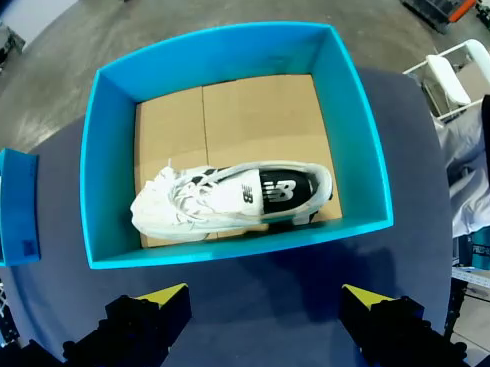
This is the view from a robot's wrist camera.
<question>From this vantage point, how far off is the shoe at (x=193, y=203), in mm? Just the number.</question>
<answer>246</answer>
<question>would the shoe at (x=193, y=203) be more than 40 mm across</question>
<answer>Yes.</answer>
